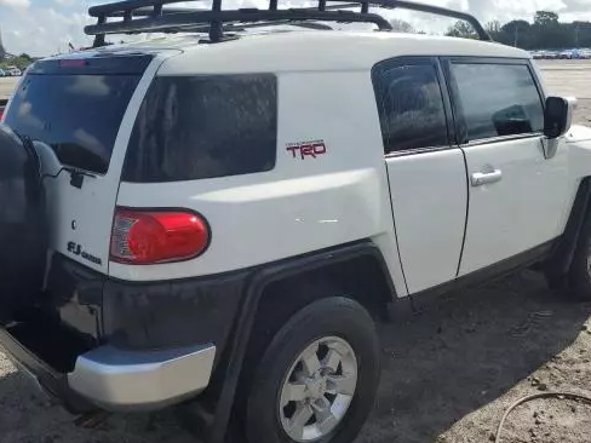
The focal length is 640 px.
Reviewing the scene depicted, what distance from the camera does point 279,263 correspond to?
104 inches

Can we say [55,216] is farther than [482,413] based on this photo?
No

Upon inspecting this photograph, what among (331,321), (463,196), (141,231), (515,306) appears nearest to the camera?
(141,231)

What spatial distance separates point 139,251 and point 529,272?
428cm

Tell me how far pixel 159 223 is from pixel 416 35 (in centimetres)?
191

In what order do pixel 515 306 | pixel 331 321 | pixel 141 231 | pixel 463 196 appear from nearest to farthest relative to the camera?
pixel 141 231, pixel 331 321, pixel 463 196, pixel 515 306

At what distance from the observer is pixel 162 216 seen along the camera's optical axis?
235 centimetres

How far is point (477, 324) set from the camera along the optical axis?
4698 millimetres

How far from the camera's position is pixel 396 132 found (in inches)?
126

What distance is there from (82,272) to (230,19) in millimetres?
1309

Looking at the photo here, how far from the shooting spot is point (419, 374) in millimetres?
3982

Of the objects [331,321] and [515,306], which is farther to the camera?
[515,306]

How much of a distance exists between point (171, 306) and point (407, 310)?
1.42 m

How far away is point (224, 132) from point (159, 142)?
0.91ft

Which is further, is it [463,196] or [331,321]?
[463,196]

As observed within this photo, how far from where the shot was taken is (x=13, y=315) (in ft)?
9.00

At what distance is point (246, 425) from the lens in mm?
2700

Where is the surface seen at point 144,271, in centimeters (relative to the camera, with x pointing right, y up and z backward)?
(-56, -19, -237)

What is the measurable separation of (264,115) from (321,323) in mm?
924

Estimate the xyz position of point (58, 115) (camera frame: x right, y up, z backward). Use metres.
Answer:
(-1.07, 0.48, -2.88)

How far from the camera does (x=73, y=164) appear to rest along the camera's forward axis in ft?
8.71

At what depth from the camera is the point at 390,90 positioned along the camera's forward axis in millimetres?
3193

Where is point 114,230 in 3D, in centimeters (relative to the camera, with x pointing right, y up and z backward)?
(-68, -3, -240)
